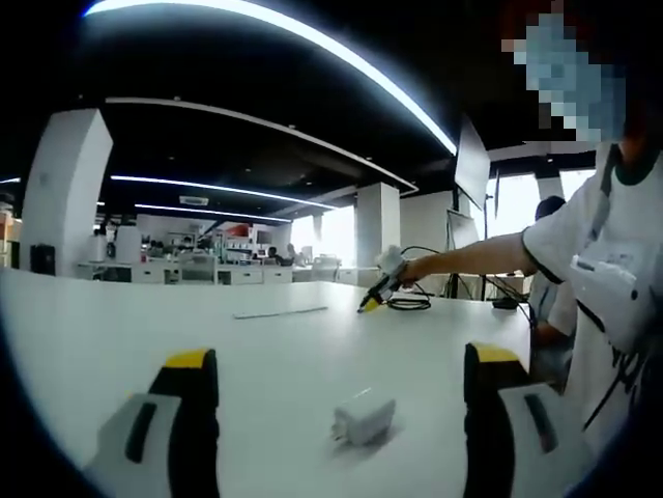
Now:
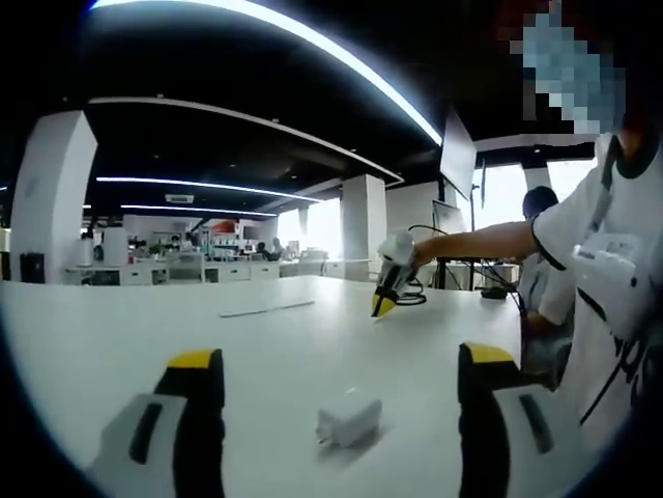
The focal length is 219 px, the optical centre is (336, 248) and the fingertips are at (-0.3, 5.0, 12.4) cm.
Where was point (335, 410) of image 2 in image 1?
[350, 409]
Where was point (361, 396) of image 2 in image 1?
[375, 396]
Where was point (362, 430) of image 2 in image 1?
[374, 429]
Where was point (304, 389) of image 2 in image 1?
[317, 389]
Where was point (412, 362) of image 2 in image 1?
[423, 366]
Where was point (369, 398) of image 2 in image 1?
[383, 398]
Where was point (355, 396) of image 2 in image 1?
[369, 396]
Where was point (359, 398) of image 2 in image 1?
[374, 398]
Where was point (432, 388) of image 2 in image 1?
[442, 391]
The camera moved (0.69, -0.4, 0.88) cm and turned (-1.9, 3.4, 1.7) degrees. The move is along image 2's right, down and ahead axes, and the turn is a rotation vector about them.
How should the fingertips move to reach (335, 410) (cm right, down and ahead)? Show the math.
Match in image 1: (350, 409)
Lens distortion: too large to triangulate
Depth by eye ~ 13.5 cm
Right of the camera ~ -0.1 cm
Down from the camera ~ 12.5 cm
Offset = (right, down, depth) - fingertips = (-0.1, 12.5, 13.5) - (-0.3, 5.0, 12.4) = (0.2, 7.5, 1.1) cm
Is that point where the fingertips would close? no
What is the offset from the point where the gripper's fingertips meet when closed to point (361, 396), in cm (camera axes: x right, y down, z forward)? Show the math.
Match in image 1: (375, 396)
Lens distortion: large, but it has little effect on this depth
With the camera's turn undone = (375, 396) rotated by (1.9, -3.4, -1.7) degrees = (365, 383)
Disparity in y = 383 - 396 = -13 px
Pixels from centre = 383 - 248 = 135 px
Depth = (focal length * move down - pixels from centre * move ahead) / disparity = (219 * (-0.4) - 135 * 0.88) / (-13) = (-87.6 - 118.8) / (-13) = -206.4 / (-13) = 15.9 cm
Right of the camera ~ 2.2 cm
Down from the camera ~ 13.0 cm
Offset = (right, down, depth) - fingertips = (2.2, 13.0, 15.9) - (-0.3, 5.0, 12.4) = (2.5, 8.0, 3.5) cm
Is that point where the fingertips would close? no
